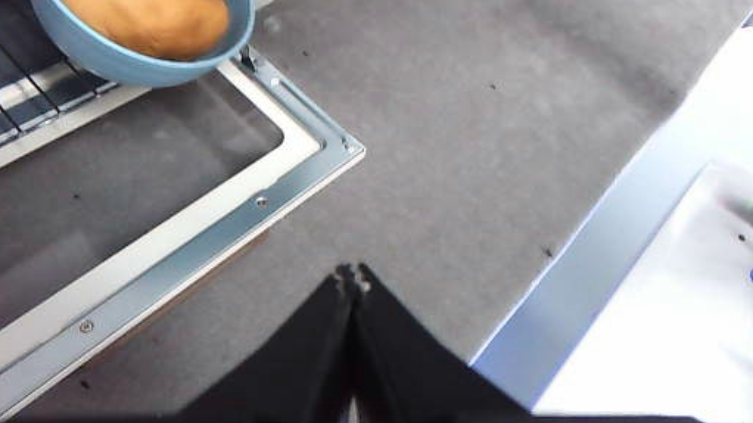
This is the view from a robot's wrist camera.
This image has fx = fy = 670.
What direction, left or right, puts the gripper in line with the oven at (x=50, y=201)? left
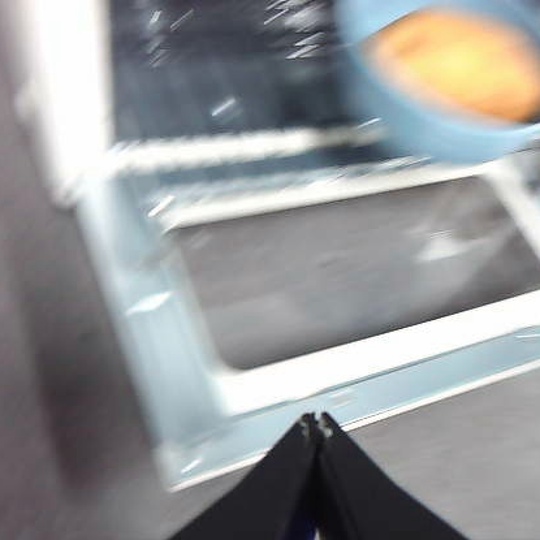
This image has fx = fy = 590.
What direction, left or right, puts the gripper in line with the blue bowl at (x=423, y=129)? right
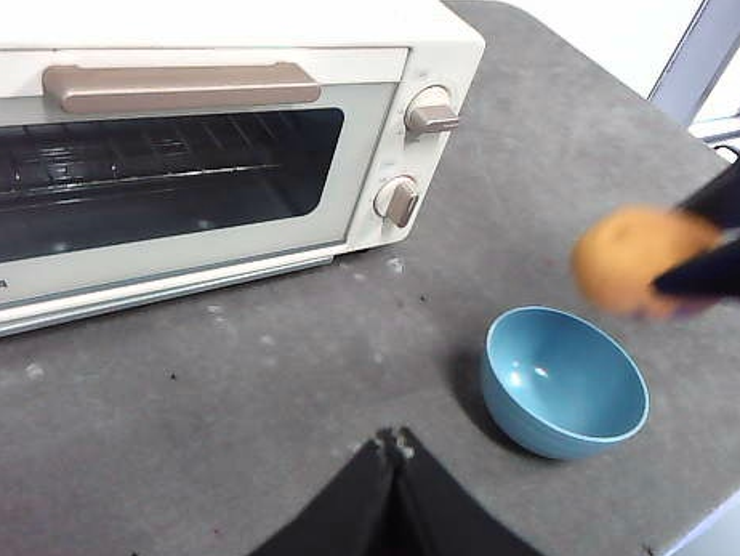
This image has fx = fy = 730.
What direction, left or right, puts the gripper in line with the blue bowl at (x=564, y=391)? right
